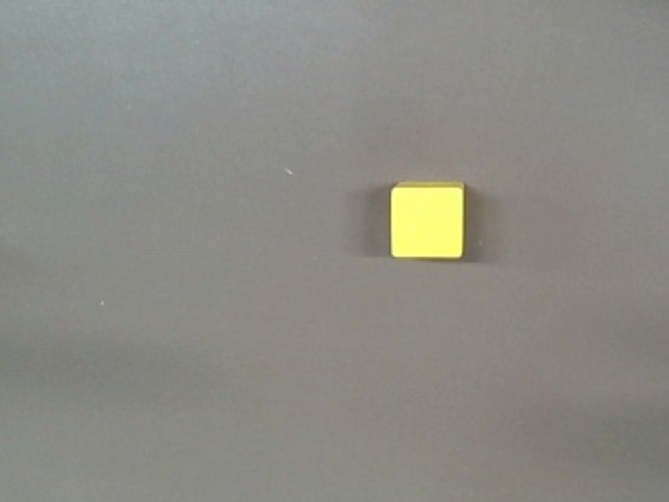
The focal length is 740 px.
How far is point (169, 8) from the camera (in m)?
0.548
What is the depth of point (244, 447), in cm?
61.4
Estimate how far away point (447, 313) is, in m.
0.580
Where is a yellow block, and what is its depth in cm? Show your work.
Location: (428, 207)
Endpoints: (427, 182), (427, 257)
Apparent size = 257 - 182 = 75 px
True size: about 5.2 cm
Depth = focal length * true size / apparent size = 740 * 5.2 / 75 = 51.3 cm
